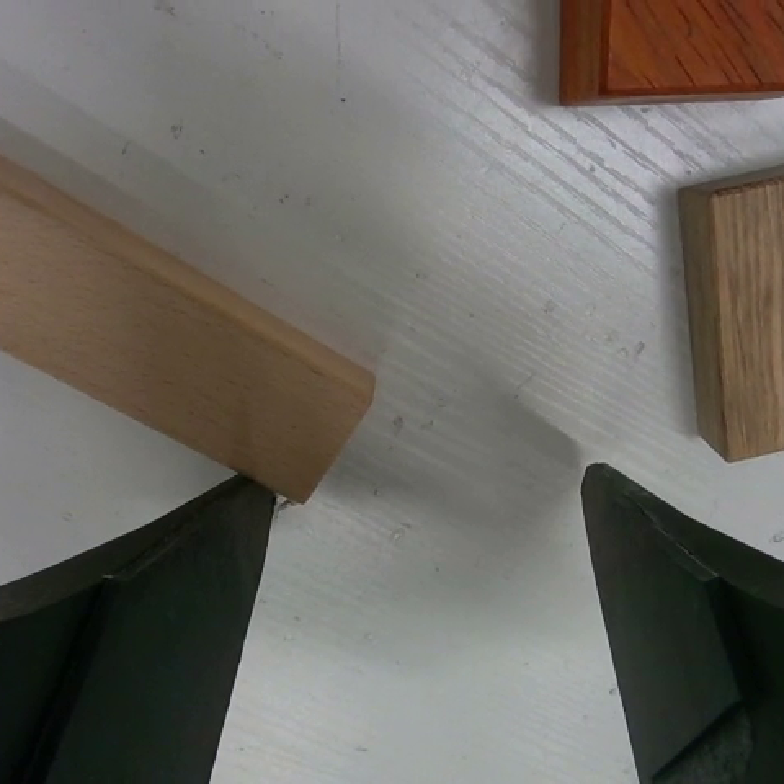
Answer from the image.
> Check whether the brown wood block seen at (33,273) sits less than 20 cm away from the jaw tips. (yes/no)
yes
